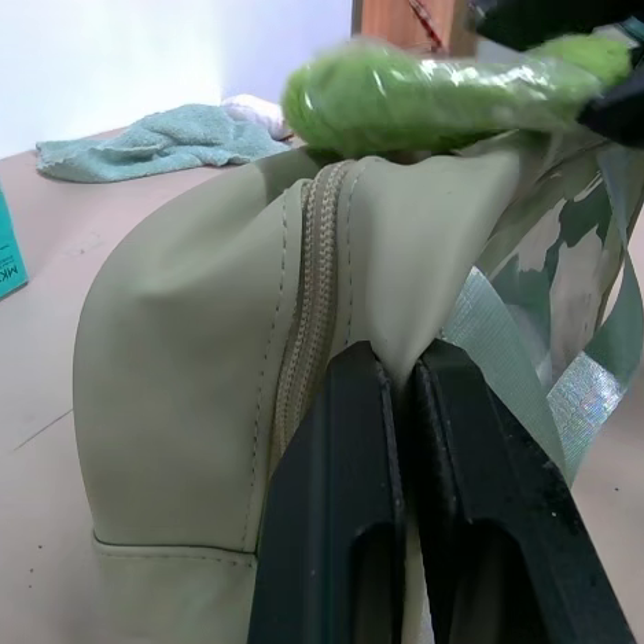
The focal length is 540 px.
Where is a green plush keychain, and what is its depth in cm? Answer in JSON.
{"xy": [365, 99], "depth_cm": 11.1}
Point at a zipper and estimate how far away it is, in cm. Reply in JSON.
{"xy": [308, 348], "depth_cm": 10.6}
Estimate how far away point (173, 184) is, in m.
0.55
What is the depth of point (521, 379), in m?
0.12
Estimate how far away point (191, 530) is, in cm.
11.8
